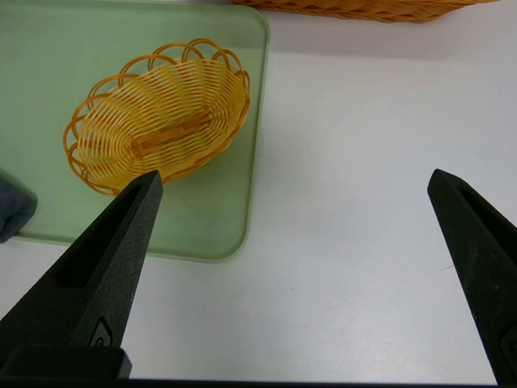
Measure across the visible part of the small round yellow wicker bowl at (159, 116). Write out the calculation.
Actual size ~ 18.2 cm
Edges: (71, 169), (242, 68)
Size in the image = sqrt((242 - 71)**2 + (169 - 68)**2) = 199 px
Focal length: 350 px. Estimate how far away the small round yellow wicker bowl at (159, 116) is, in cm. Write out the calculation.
Distance = focal length * actual size / size in the image = 350 * 18.2 / 199 = 32.0 cm
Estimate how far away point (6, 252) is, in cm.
36.9
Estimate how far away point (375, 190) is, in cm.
34.7
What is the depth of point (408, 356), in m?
0.325
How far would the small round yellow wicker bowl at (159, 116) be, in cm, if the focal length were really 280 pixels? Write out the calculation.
Distance = focal length * actual size / size in the image = 280 * 18.2 / 199 = 25.6 cm
